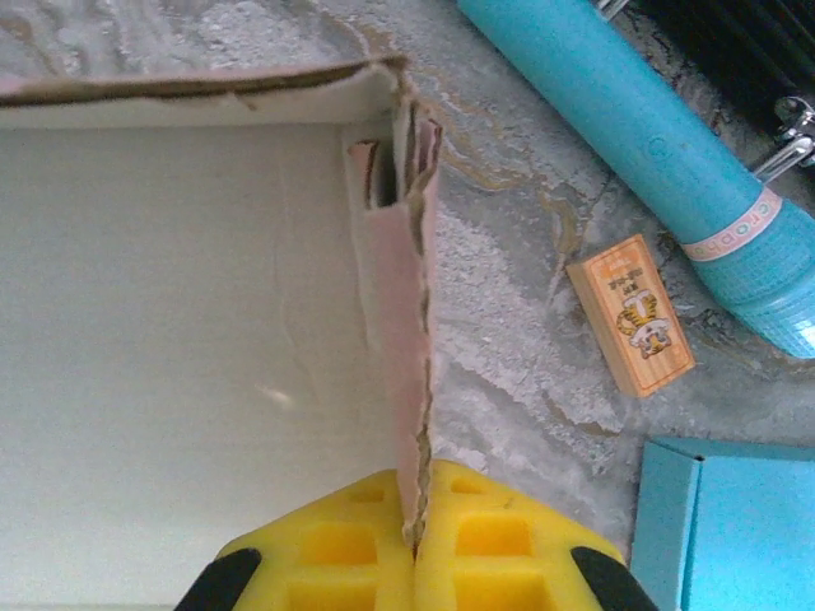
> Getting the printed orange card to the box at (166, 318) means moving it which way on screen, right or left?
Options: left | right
left
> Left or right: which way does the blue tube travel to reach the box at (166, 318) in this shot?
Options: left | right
left
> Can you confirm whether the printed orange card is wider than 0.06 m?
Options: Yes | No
No
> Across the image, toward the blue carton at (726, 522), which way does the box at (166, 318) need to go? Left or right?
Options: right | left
right
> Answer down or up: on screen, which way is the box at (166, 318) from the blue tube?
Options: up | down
down
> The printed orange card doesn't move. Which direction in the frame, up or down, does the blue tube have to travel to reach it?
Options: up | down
down
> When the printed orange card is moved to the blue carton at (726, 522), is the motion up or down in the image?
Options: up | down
down
